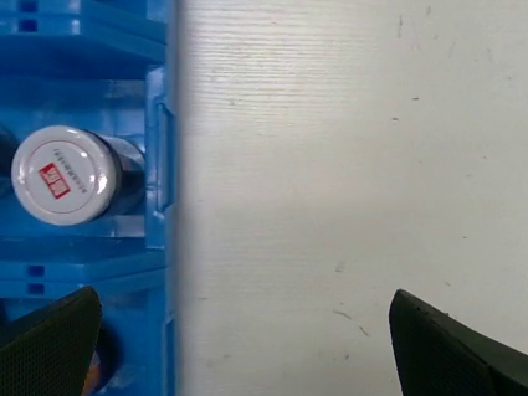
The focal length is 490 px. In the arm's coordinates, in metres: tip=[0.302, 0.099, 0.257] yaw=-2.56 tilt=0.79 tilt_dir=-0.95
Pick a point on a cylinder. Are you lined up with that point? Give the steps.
Cylinder: pixel (73, 176)
Spot straight below the gripper: (269, 235)
Gap right in the image ≈ -0.116 m
Gap up in the image ≈ 0.043 m
Image right, in the arm's axes = (cos(yaw), sin(yaw)) = (cos(-2.56), sin(-2.56)) = (-0.836, -0.549)
Image up, in the arm's axes = (-sin(yaw), cos(yaw)) = (0.549, -0.836)
Move = gap right × image right + gap up × image up = -0.116 × (-0.836, -0.549) + 0.043 × (0.549, -0.836) = (0.121, 0.028) m
New position = tip + move = (0.302, 0.099) + (0.121, 0.028) = (0.423, 0.127) m
Distance to move = √(0.121² + 0.028²) = 0.124 m
Lined up (within 0.02 m)? 0.124 ≥ 0.02, so no
